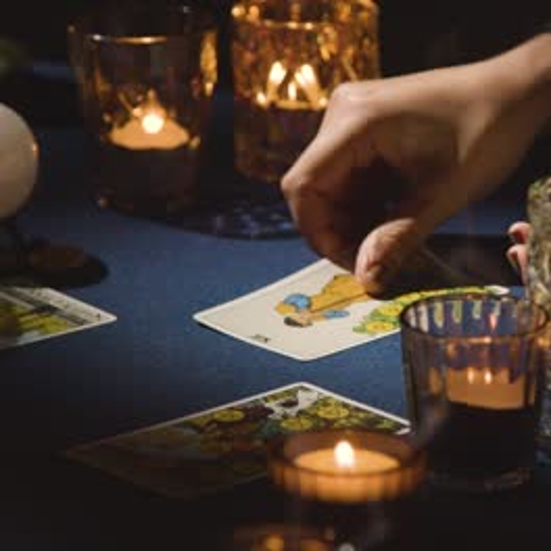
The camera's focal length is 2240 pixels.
Question: Give an estimate of the overall length of the tarot card located at (226, 441). Answer in centimetres. Leave out the unit.
Answer: 12.0

